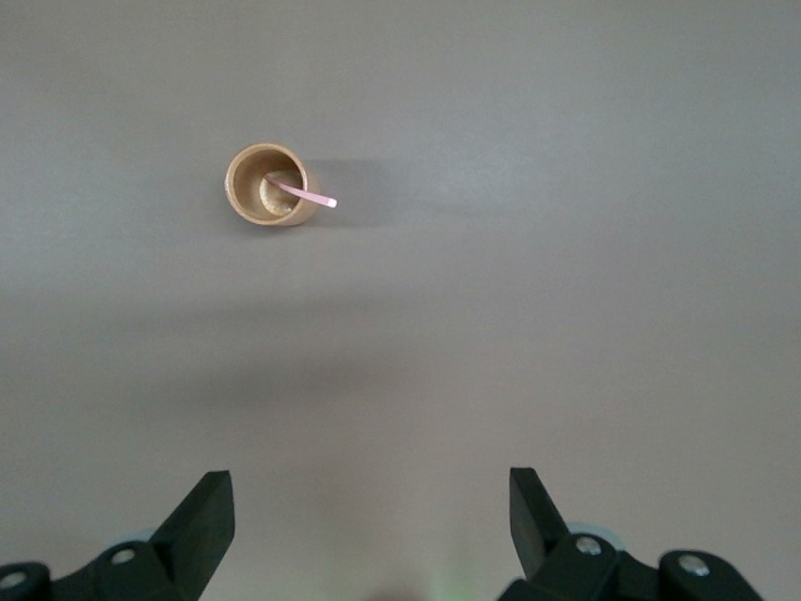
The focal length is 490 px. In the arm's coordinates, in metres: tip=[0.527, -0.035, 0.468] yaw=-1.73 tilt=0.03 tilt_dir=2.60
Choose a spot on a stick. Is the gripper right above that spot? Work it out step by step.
Stick: at (309, 194)
Where the gripper would land: (396, 295)
Offset right in the image: about -0.091 m
Offset up in the image: about 0.123 m
Image right, in the arm's axes = (cos(yaw), sin(yaw)) = (cos(-1.73), sin(-1.73)) = (-0.159, -0.987)
Image up, in the arm's axes = (-sin(yaw), cos(yaw)) = (0.987, -0.159)
Move = offset right * image right + offset up * image up = -0.091 * (-0.159, -0.987) + 0.123 * (0.987, -0.159) = (0.136, 0.070) m
New position = tip + move = (0.527, -0.035) + (0.136, 0.070) = (0.663, 0.035) m
Distance to move = sqrt(0.136^2 + 0.070^2) = 0.153 m
Lined up (within 0.02 m)? 0.153 >= 0.02, so no
